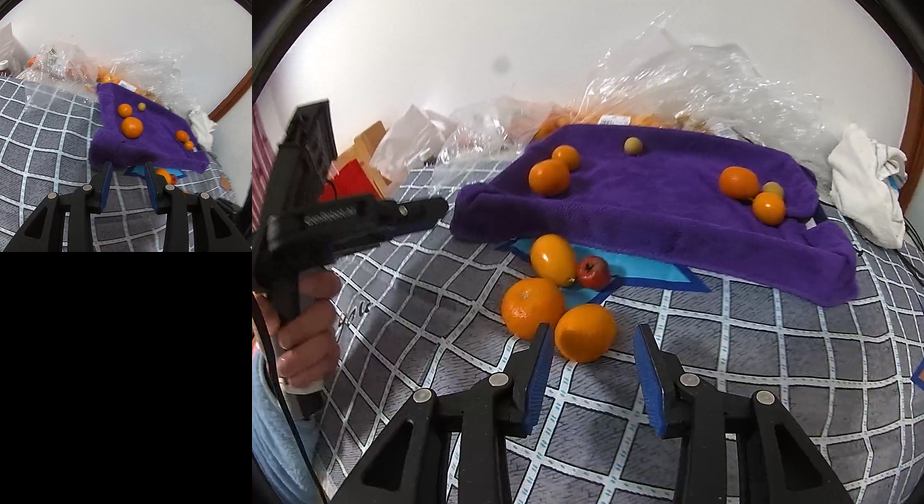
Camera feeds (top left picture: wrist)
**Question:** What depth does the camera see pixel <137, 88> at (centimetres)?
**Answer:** Close to 39.9 centimetres.

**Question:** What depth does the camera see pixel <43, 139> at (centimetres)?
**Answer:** Close to 14.0 centimetres.

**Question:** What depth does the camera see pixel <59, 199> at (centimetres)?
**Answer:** Close to 6.1 centimetres.

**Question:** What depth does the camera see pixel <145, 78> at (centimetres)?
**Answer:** Close to 41.6 centimetres.

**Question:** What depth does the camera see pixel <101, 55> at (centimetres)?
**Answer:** Close to 36.1 centimetres.

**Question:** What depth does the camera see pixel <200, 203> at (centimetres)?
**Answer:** Close to 5.3 centimetres.

